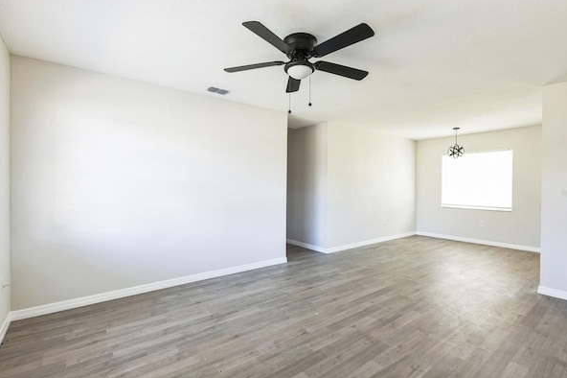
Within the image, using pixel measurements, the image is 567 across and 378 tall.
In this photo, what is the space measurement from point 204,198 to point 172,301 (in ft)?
4.57

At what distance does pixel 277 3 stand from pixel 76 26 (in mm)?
1676

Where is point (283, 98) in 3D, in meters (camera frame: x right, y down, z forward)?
(0.01, -1.30, 4.01)

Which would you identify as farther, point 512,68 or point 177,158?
point 177,158

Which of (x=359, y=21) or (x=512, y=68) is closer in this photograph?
(x=359, y=21)

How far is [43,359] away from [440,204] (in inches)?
302

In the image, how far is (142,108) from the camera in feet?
11.3

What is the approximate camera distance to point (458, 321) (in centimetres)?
270

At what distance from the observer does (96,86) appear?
3184 millimetres

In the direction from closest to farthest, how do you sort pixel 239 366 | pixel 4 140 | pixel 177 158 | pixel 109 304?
pixel 239 366
pixel 4 140
pixel 109 304
pixel 177 158

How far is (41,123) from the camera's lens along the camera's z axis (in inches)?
115

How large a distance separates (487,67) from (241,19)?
2550 mm

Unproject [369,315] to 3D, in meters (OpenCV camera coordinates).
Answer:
(0.89, 1.31, 2.85)

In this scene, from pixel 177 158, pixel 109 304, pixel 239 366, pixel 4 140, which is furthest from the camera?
pixel 177 158

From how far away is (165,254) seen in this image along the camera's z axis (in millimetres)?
3634

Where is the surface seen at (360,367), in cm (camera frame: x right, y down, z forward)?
(57, 132, 202)

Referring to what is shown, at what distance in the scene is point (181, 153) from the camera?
3.74 m

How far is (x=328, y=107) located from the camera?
14.7ft

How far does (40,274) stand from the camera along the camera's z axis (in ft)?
9.55

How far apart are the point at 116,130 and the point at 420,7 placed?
10.7 ft

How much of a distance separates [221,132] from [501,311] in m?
4.06

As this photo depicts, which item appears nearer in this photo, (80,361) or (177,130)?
(80,361)

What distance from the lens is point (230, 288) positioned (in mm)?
3615
